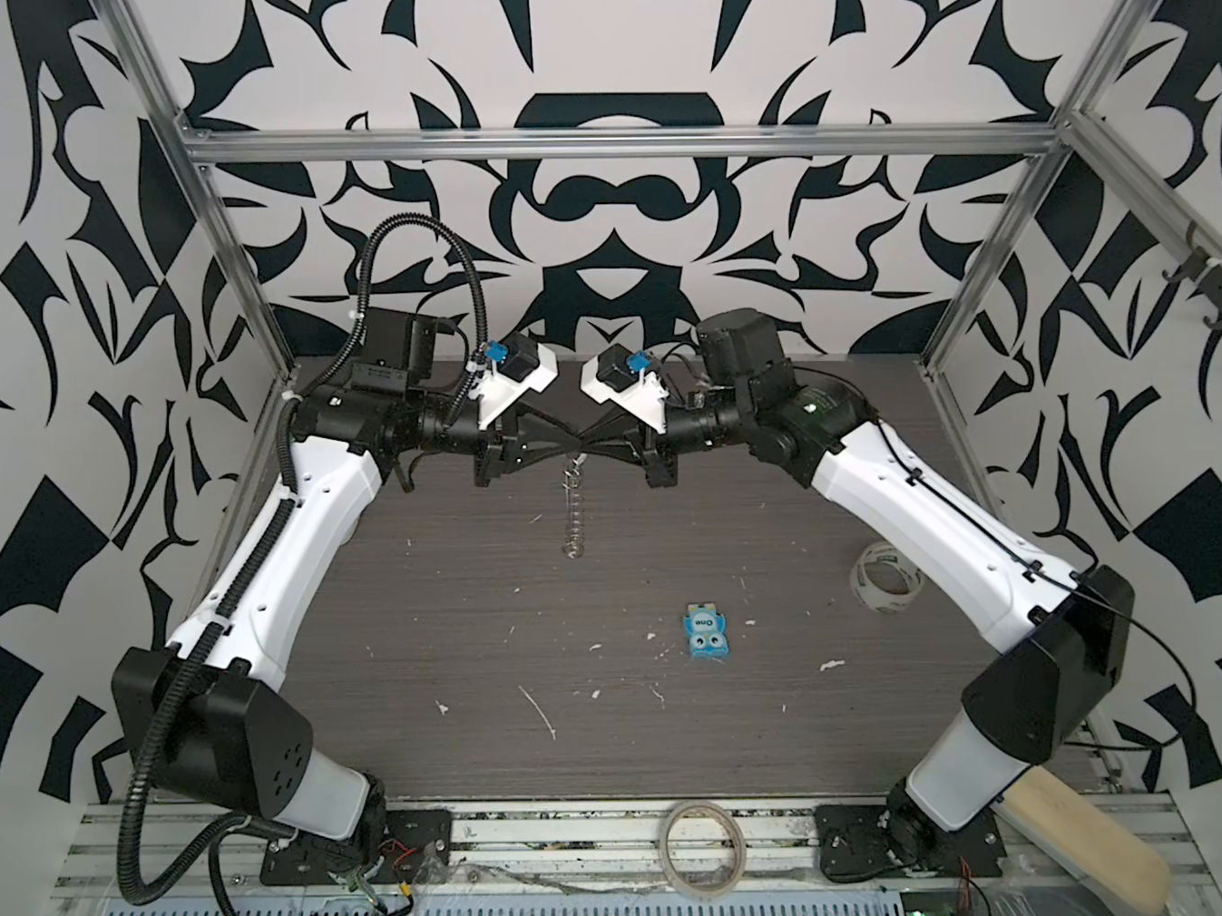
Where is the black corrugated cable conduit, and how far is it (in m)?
(134, 886), 0.361 m
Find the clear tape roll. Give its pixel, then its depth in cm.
(738, 828), 75.8 cm
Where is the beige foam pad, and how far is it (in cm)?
(1138, 875), 71.3 cm
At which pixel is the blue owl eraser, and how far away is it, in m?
(708, 630), 0.899 m
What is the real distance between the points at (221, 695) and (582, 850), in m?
0.52
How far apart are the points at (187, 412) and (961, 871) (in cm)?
111.5
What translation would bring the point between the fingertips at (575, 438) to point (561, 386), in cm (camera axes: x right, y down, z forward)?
-1.2, -4.7, -8.5
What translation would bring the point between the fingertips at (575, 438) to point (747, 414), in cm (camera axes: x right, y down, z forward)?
15.0, -2.2, -10.2
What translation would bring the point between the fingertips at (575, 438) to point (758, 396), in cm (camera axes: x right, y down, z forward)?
15.8, -3.7, -10.5
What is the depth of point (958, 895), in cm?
72.8
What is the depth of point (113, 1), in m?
0.80
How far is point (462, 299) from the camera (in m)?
1.17
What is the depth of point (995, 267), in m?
1.10
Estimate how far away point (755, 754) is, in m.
0.82
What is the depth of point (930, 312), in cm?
121.1
